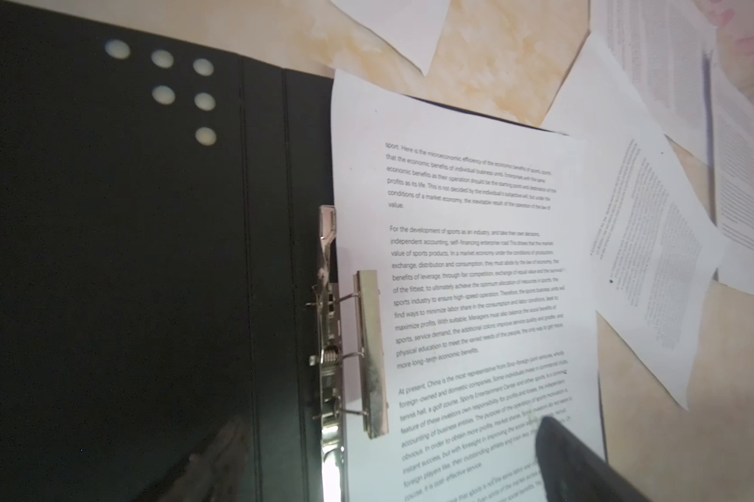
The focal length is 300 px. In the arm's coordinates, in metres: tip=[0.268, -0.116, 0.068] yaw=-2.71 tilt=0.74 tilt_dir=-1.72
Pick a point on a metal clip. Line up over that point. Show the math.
Metal clip: at (329, 357)
Where the gripper would land: (334, 392)
Offset right in the picture: about -0.003 m
Offset up in the picture: about 0.016 m
Picture right, in the arm's axes = (cos(yaw), sin(yaw)) = (cos(-2.71), sin(-2.71)) = (-0.908, -0.418)
Picture up, in the arm's axes = (-sin(yaw), cos(yaw)) = (0.418, -0.908)
Move = offset right * picture right + offset up * picture up = -0.003 * (-0.908, -0.418) + 0.016 * (0.418, -0.908) = (0.009, -0.013) m
Target = tip + move = (0.268, -0.116) + (0.009, -0.013) = (0.277, -0.129) m
Length of the move = sqrt(0.009^2 + (-0.013)^2) = 0.016 m
Lined up before moving (within 0.02 m)? 0.016 < 0.02, so yes
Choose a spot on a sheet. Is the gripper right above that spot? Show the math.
Sheet: at (459, 203)
Where the gripper would land: (334, 392)
Offset right in the picture: about 0.080 m
Offset up in the picture: about 0.099 m
Picture right, in the arm's axes = (cos(yaw), sin(yaw)) = (cos(-2.71), sin(-2.71)) = (-0.908, -0.418)
Picture up, in the arm's axes = (-sin(yaw), cos(yaw)) = (0.418, -0.908)
Move = offset right * picture right + offset up * picture up = 0.080 * (-0.908, -0.418) + 0.099 * (0.418, -0.908) = (-0.031, -0.123) m
Target = tip + move = (0.268, -0.116) + (-0.031, -0.123) = (0.237, -0.239) m
Length of the move = sqrt((-0.031)^2 + (-0.123)^2) = 0.127 m
Lined up (within 0.02 m)? 0.127 >= 0.02, so no
